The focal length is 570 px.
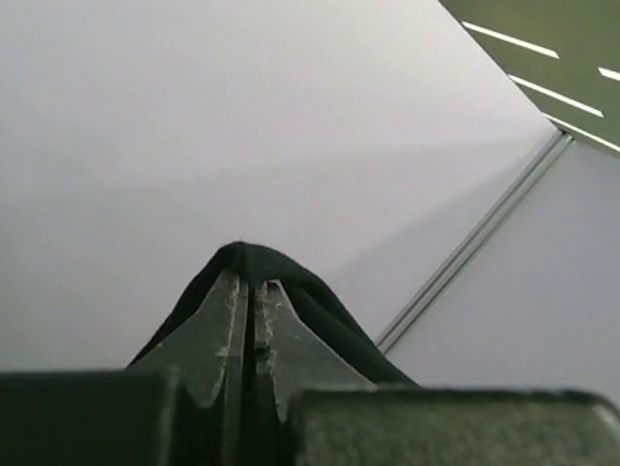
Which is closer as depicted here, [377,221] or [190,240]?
[190,240]

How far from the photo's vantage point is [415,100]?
94.8 cm

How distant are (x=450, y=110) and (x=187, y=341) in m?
0.96

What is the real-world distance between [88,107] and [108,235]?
0.21 metres

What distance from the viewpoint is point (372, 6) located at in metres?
0.83

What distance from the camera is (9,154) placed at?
0.73 meters

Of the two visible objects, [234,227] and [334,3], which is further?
[234,227]

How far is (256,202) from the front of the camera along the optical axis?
0.93m

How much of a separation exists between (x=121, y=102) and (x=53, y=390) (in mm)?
781

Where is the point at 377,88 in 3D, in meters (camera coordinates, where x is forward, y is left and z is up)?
(0.906, -0.105, 0.230)

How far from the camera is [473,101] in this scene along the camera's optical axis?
1.00 metres

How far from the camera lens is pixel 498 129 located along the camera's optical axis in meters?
1.05

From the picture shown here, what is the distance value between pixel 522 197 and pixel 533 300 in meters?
0.21

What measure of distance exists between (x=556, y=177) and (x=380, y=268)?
383 millimetres

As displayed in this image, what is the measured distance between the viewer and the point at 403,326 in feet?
3.99

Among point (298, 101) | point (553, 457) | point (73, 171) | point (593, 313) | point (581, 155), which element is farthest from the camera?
point (581, 155)

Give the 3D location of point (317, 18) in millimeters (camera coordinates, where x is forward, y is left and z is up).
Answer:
(805, -10, 307)

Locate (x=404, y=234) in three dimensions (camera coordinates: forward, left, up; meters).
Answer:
(1.098, -0.177, -0.002)

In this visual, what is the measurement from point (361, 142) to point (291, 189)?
0.14m

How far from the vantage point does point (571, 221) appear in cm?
109.2

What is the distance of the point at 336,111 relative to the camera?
2.946ft

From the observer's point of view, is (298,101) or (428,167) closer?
(298,101)

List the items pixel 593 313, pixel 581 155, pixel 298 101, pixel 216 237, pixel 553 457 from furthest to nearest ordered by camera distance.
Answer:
pixel 581 155, pixel 593 313, pixel 216 237, pixel 298 101, pixel 553 457
